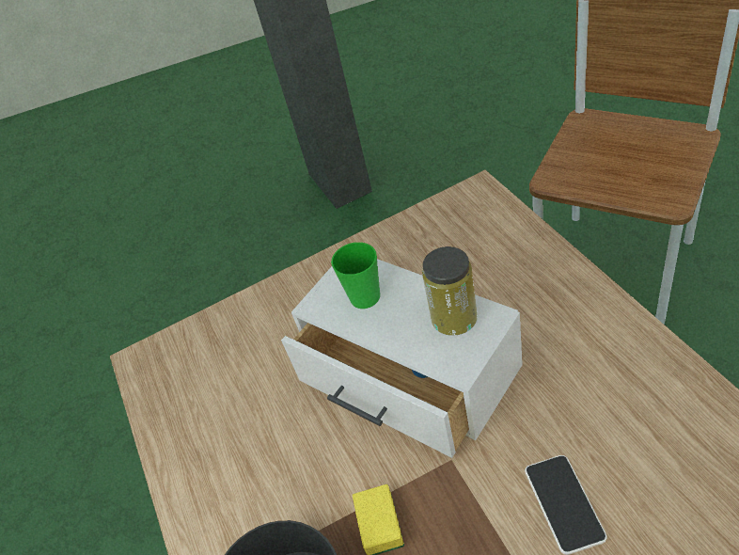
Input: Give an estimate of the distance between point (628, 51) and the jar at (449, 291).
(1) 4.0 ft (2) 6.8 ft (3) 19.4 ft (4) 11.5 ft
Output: 1
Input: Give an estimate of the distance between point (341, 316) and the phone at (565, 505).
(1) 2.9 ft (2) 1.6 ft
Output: 2
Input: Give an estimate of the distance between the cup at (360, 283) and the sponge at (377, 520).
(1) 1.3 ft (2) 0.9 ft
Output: 1
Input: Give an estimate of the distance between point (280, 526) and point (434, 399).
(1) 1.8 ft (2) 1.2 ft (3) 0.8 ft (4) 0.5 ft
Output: 2
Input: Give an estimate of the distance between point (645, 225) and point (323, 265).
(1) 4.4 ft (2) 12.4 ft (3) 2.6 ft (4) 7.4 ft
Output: 1
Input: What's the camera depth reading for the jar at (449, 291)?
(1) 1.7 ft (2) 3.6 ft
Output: 2
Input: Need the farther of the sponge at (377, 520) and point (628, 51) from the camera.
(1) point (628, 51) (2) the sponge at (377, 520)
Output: 1
